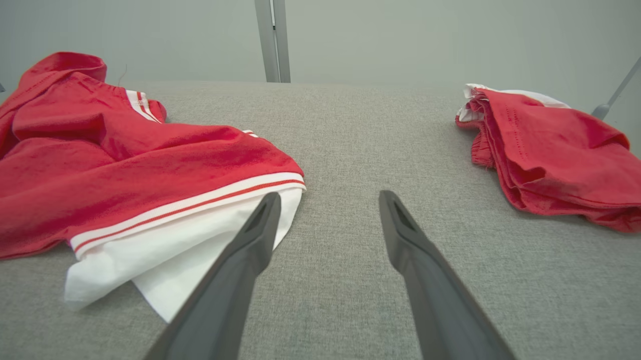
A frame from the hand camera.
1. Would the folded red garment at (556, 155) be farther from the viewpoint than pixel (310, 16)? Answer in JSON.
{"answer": false}
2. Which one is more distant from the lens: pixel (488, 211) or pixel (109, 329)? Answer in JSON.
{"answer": "pixel (488, 211)"}
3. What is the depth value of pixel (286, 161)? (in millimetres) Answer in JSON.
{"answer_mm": 203}
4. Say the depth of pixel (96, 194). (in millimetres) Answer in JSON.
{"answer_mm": 163}
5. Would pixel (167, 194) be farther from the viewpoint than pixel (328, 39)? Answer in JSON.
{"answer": false}
